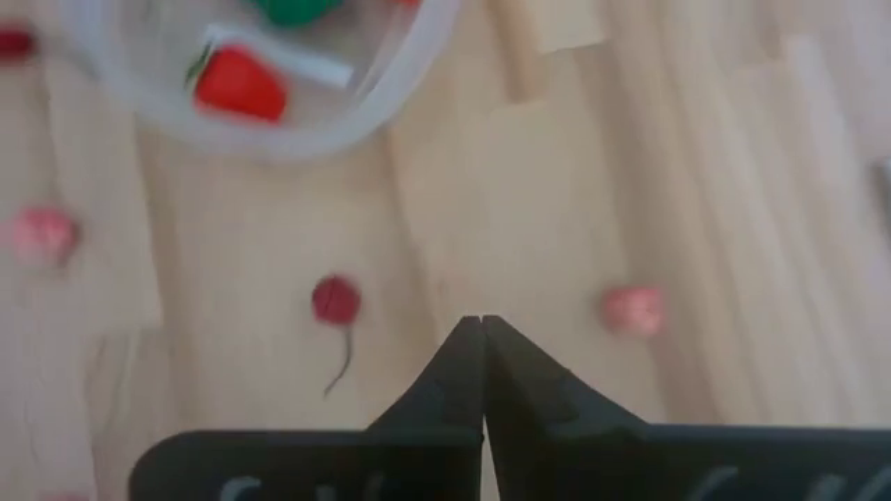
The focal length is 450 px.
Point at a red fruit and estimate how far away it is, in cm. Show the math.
Pixel: (240, 88)
Endpoints: (232, 112), (247, 50)
Span in pixels = sqrt((247 - 232)^2 + (112 - 50)^2) = 64 px
Physical span ≈ 3.2 cm
Distance = focal length * physical span / span in pixels = 450 * 3.2 / 64 = 22.5 cm
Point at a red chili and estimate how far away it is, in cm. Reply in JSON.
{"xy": [25, 42], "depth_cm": 25.6}
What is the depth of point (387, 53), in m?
0.256
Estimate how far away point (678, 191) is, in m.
0.245
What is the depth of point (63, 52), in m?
0.257
